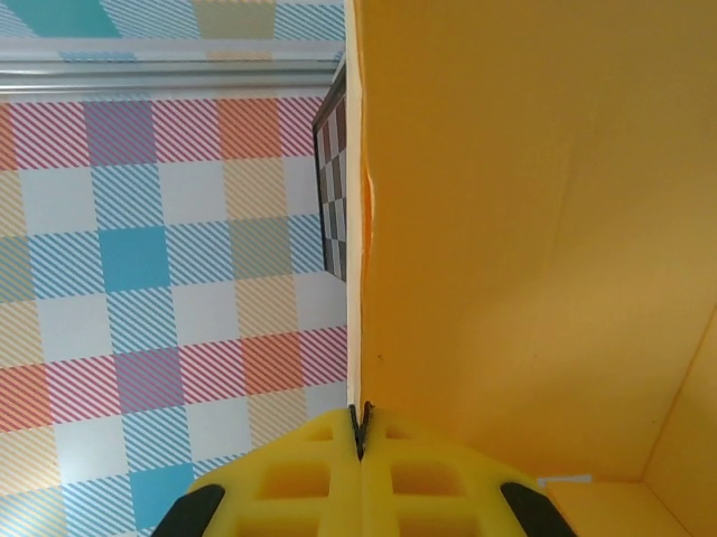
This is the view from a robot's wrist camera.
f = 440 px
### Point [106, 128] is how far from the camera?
59.6 cm

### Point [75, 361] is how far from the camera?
60.3 cm

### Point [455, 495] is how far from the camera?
6.6 cm

